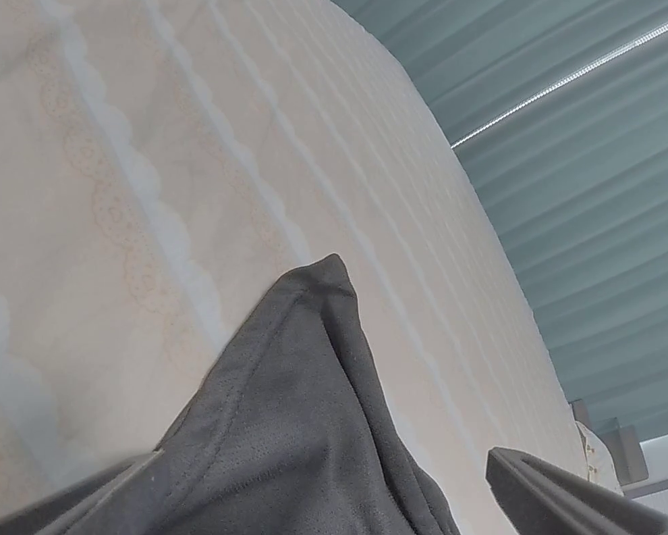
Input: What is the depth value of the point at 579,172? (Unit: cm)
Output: Roughly 116.4 centimetres.
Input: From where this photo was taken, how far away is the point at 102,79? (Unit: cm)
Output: I'd say 13.6 centimetres.
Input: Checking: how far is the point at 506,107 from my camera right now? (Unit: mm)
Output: About 1215 millimetres from the camera.
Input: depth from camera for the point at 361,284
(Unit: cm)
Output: It's about 24.0 centimetres away.
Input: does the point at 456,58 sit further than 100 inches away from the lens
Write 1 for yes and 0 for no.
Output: 0
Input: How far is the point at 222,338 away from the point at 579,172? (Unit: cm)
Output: About 147.8 centimetres apart.
